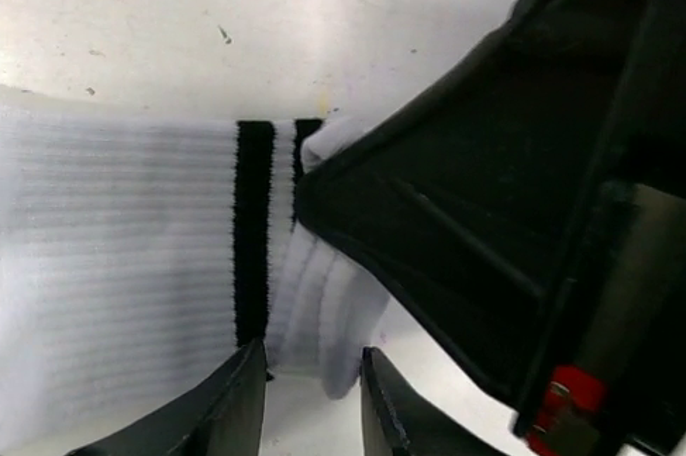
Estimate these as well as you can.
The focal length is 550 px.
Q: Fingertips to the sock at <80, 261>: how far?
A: around 6.3 cm
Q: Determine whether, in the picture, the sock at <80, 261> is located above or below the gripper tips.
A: above
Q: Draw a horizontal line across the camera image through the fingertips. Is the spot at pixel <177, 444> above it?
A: no
